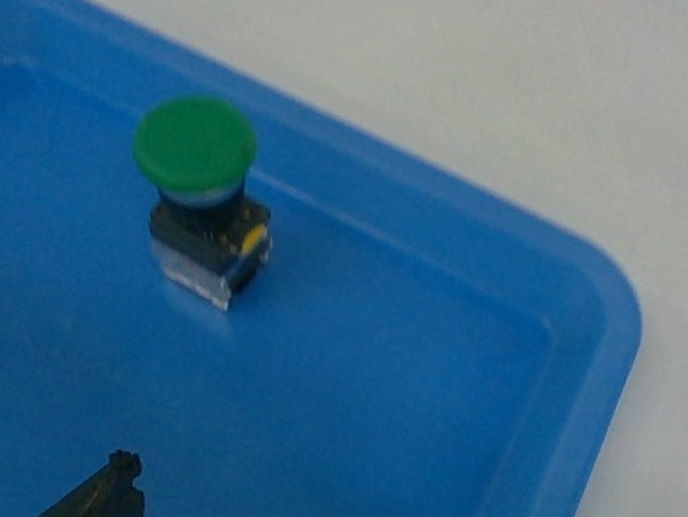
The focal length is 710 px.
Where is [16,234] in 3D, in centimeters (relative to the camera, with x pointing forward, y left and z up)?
(30.1, 13.5, 0.9)

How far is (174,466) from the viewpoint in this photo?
0.25m

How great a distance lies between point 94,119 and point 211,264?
0.12 m

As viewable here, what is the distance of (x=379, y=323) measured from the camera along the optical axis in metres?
0.29

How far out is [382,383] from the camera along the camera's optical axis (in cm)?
27.3

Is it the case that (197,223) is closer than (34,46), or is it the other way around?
(197,223)

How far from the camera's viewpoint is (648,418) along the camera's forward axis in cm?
27.3

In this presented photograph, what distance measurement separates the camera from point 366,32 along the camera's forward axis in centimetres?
39.6

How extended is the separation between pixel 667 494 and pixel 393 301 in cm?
12.9

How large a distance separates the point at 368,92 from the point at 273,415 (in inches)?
7.08

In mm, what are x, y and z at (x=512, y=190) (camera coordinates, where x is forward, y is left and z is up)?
(336, -78, 31)

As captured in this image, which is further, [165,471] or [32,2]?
[32,2]

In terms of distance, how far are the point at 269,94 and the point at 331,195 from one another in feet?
0.17

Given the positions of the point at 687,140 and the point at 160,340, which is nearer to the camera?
the point at 160,340

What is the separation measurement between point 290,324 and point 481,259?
0.08 m

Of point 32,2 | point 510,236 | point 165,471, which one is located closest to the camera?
point 165,471

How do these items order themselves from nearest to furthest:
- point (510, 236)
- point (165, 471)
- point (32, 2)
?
point (165, 471), point (510, 236), point (32, 2)

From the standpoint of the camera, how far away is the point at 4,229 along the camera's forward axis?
11.89 inches

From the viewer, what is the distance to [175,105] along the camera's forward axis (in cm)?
24.2

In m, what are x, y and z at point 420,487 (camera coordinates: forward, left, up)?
(0.250, -0.027, -0.083)

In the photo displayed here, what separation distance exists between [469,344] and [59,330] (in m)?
0.16

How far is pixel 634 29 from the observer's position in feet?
1.36

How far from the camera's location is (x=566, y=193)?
0.34 meters
